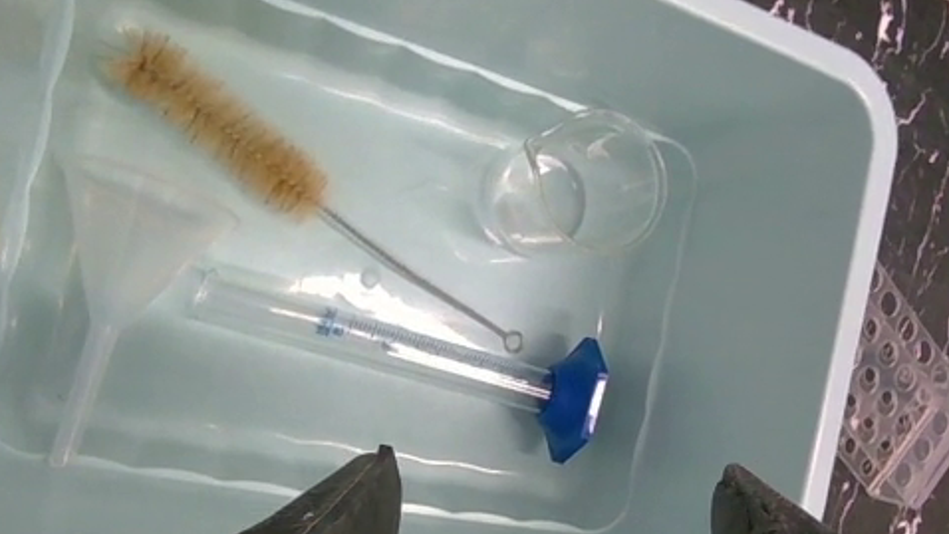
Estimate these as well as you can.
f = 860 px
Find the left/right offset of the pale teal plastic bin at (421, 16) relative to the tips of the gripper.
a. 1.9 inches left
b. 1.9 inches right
a

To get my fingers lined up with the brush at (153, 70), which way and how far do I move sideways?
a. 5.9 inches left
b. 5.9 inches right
a

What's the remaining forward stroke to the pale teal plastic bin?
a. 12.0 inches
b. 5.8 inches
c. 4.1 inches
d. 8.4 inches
d

